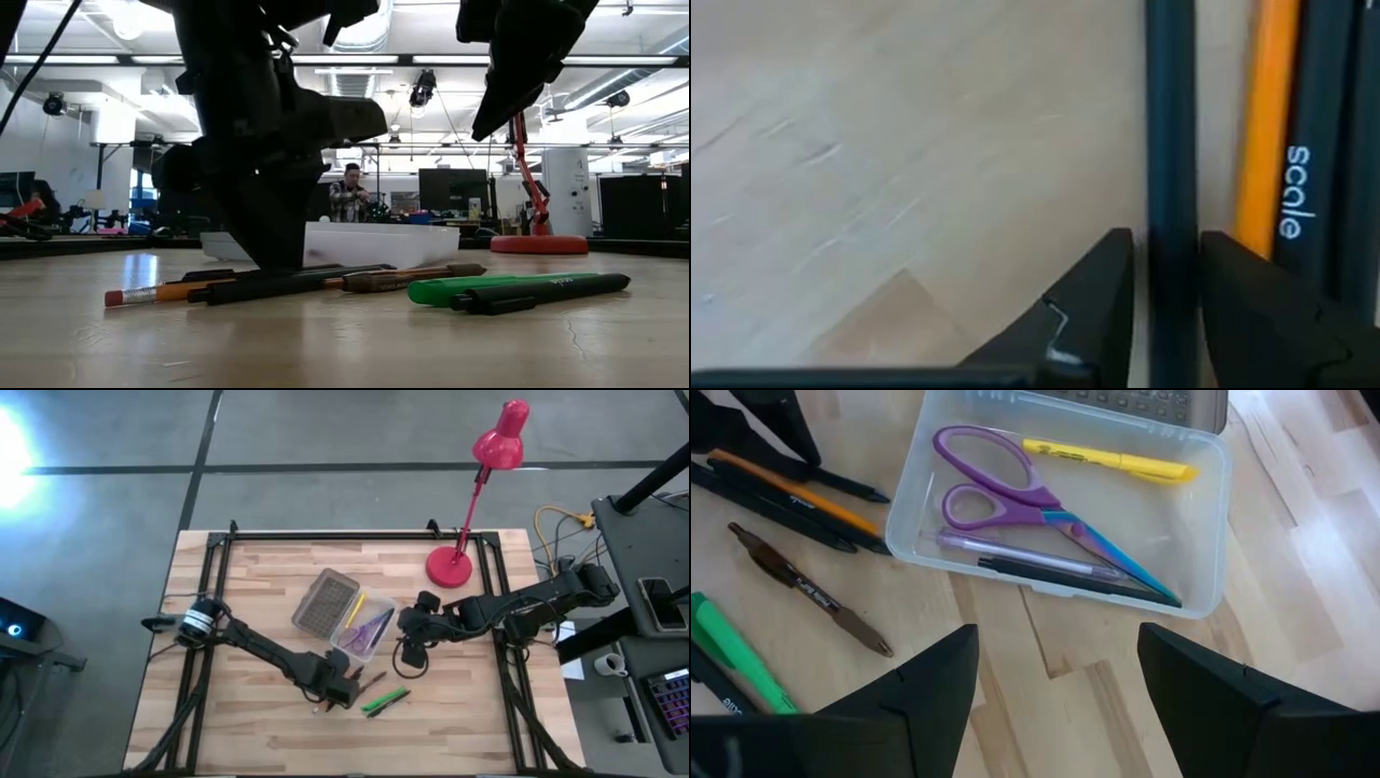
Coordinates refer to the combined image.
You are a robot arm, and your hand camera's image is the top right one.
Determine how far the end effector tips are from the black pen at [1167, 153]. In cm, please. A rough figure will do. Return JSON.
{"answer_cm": 2}
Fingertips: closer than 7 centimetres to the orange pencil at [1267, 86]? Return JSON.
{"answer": true}
